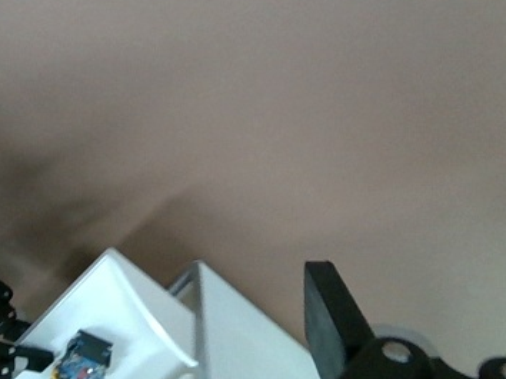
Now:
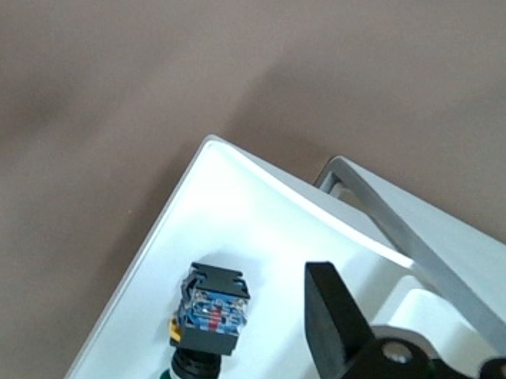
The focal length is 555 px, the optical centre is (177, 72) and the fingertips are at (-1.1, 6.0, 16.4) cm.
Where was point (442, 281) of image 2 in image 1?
out of view
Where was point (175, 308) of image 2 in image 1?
[58, 359]
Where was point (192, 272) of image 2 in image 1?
[76, 337]
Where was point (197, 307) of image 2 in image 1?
[71, 365]
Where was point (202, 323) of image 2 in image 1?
[72, 376]
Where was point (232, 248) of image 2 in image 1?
[109, 326]
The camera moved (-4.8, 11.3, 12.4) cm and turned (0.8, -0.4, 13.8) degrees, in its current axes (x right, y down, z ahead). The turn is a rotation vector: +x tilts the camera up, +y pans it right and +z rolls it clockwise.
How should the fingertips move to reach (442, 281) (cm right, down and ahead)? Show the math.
Same point in image 1: out of view, so can't triangulate
Depth ≈ 25.1 cm
Right of the camera = (x - centre x) · depth / focal length = (442 - 177) · 25.1 / 555 = 12.0 cm
Down from the camera = (y - centre y) · depth / focal length = (281 - 72) · 25.1 / 555 = 9.5 cm
From the fingertips = (right, down, depth) - fingertips = (12.0, 9.5, 25.1) - (-1.1, 6.0, 16.4) = (13.1, 3.5, 8.7) cm
Between the fingers? no
